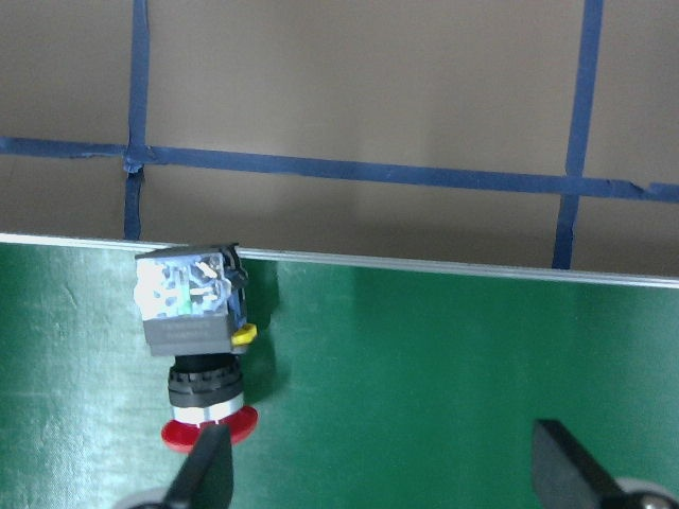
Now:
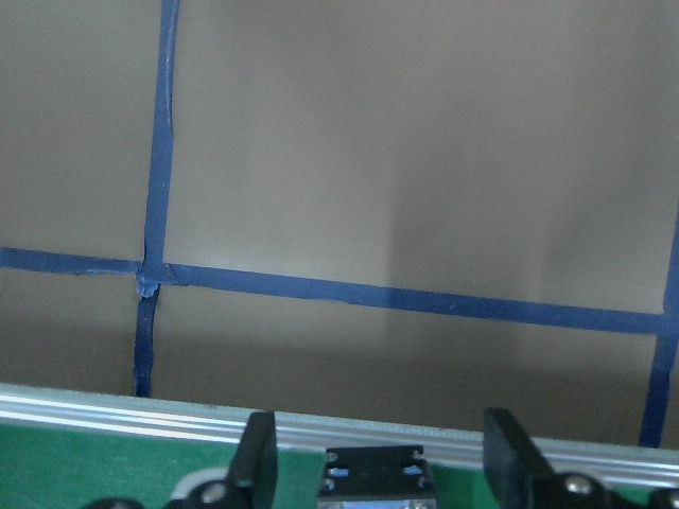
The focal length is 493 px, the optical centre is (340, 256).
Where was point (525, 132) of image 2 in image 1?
[446, 22]
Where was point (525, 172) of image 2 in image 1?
[447, 57]
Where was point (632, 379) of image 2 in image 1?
[542, 231]
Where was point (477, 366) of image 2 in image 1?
[412, 225]
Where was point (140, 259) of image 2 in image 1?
[126, 143]
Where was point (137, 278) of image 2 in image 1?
[124, 159]
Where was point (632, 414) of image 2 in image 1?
[542, 262]
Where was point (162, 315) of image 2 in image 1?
[147, 190]
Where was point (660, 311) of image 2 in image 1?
[563, 173]
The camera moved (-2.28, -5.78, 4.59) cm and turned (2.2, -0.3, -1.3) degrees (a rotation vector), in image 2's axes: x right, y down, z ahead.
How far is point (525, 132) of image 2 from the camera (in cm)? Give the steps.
Same point in image 1: (446, 22)
Lens distortion: small
With the camera's turn undone = (446, 22) rotated by (-2.2, 0.3, 1.3) degrees = (452, 47)
Disparity in y = 47 − 132 = -85 px
Pixels from centre = 47 − 256 = -209 px
Depth = (focal length × move down − pixels from centre × move ahead) ÷ disparity = (493 × (-5.78) − (-209) × 4.59) ÷ (-85) = (-2849.54 − (-959.31)) ÷ (-85) = -1890.23 ÷ (-85) = 22.2 cm
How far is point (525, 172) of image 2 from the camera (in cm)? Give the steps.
Same point in image 1: (447, 57)
Lens distortion: small
With the camera's turn undone = (447, 57) rotated by (-2.2, 0.3, 1.3) degrees = (452, 81)
Disparity in y = 81 − 172 = -91 px
Pixels from centre = 81 − 256 = -175 px
Depth = (focal length × move down − pixels from centre × move ahead) ÷ disparity = (493 × (-5.78) − (-175) × 4.59) ÷ (-91) = (-2849.54 − (-803.25)) ÷ (-91) = -2046.29 ÷ (-91) = 22.5 cm
